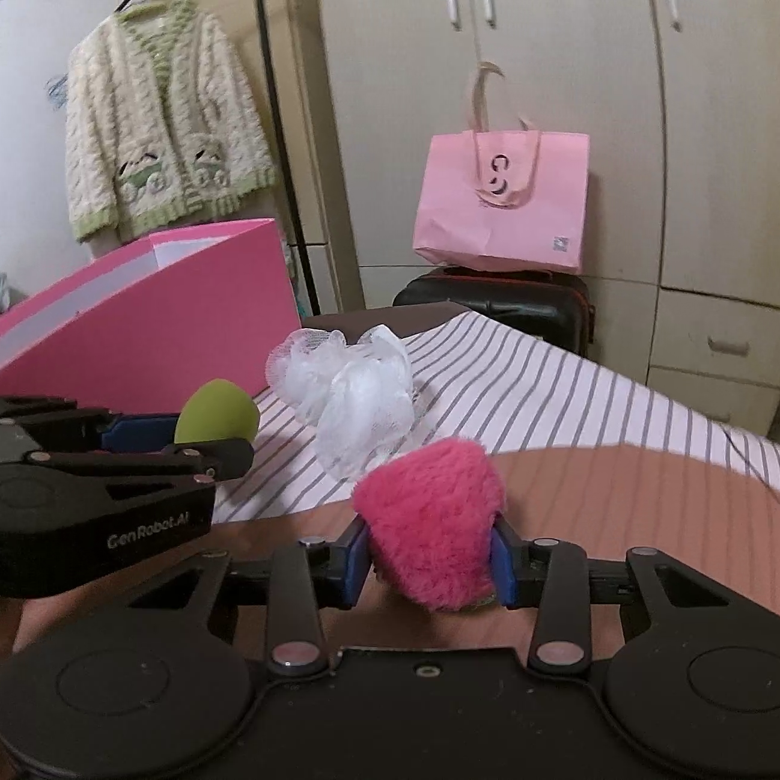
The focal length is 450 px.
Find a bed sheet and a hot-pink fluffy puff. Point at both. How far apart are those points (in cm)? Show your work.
Bed sheet: at (541, 383), depth ≈ 27.5 cm
Hot-pink fluffy puff: at (433, 528), depth ≈ 12.7 cm
Difference across the image ≈ 8.9 cm
Depth difference = 27.5 - 12.7 = 14.8 cm
Straight-line distance = √(difference across the image² + depth difference²) = √(8.9² + 14.8²) = 17.3 cm
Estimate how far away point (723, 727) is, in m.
0.035
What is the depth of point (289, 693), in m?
0.048
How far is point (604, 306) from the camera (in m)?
0.876
